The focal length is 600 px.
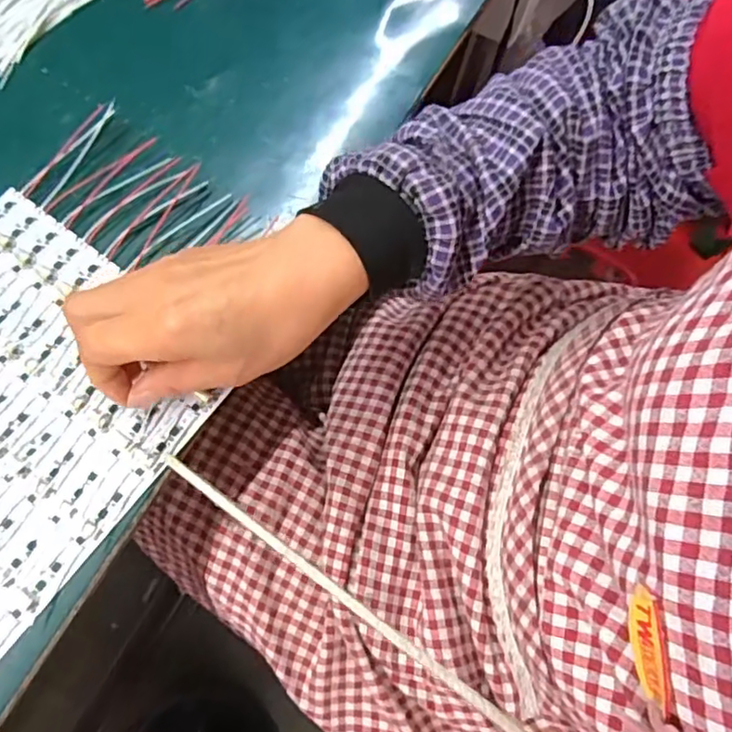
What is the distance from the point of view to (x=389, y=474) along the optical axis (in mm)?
387

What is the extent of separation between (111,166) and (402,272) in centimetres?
21.0

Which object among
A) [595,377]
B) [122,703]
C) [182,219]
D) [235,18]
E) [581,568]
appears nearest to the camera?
[581,568]

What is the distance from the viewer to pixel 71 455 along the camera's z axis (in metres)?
0.309

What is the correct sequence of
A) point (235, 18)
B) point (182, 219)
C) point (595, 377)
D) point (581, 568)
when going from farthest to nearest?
point (235, 18) > point (182, 219) > point (595, 377) > point (581, 568)

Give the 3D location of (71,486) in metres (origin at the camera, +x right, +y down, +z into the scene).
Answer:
(-0.159, 0.065, 0.304)

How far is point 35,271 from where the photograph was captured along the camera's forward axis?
34.8 cm

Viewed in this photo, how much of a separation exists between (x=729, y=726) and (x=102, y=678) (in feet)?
3.025

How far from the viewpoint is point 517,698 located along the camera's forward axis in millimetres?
336

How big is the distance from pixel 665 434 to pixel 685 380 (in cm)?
2.0

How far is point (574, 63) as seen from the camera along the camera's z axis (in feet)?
1.101

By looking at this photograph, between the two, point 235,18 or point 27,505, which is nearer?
point 27,505

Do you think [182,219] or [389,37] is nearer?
[182,219]

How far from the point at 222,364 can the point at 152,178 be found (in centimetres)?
16.7

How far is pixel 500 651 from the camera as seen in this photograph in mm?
342

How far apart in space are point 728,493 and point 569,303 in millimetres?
266

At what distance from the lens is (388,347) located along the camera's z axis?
0.429 m

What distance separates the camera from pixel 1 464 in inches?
11.90

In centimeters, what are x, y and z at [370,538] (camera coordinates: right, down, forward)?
(0.1, 10.9, 37.2)

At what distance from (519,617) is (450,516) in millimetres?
64

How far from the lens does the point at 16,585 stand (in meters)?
0.282

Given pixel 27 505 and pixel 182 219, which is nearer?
pixel 27 505

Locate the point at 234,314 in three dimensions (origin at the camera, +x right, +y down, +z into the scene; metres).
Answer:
(-0.061, -0.022, 0.269)
